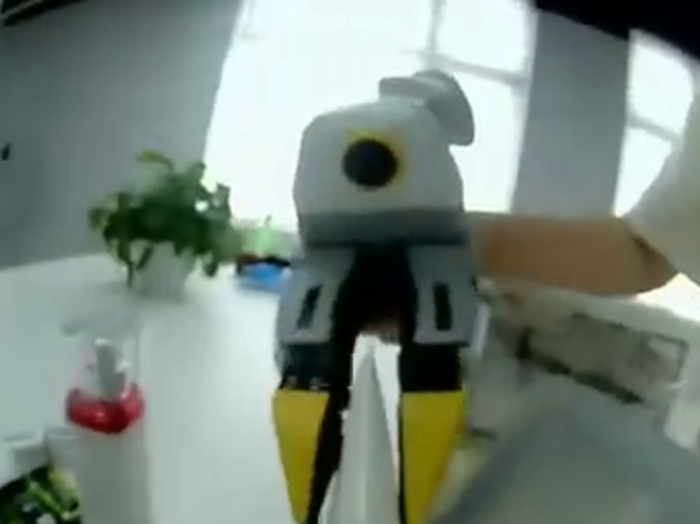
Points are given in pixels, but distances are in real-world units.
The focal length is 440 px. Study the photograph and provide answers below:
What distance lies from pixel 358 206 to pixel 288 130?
95.91 inches

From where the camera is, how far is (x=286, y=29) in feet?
8.017

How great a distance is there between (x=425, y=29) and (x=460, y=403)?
8.939ft

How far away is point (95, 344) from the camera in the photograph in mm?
175

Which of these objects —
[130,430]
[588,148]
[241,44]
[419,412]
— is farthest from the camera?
[241,44]

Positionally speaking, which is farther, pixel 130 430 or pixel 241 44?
pixel 241 44

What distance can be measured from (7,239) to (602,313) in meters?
3.980

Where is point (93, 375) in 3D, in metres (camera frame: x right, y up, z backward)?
(-0.121, -0.047, -0.176)

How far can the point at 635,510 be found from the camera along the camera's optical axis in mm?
170

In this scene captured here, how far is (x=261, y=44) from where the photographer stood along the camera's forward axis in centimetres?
245.5

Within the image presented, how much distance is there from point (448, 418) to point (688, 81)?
10.826ft

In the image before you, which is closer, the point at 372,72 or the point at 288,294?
the point at 288,294

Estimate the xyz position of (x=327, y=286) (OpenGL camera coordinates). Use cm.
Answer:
(-1.0, -1.0, -18.8)

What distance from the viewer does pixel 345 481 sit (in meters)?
0.110

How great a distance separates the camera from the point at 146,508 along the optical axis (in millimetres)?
196

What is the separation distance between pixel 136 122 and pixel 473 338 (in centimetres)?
289.0

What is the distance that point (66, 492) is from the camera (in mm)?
255

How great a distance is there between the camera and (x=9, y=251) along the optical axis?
2.560 m

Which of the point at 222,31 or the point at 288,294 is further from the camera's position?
the point at 222,31

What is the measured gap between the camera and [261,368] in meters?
0.621

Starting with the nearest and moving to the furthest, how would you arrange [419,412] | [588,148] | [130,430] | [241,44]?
[419,412]
[130,430]
[588,148]
[241,44]

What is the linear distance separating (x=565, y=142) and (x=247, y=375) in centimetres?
238.4

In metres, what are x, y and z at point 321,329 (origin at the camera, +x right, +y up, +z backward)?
(-0.011, -0.026, -0.170)
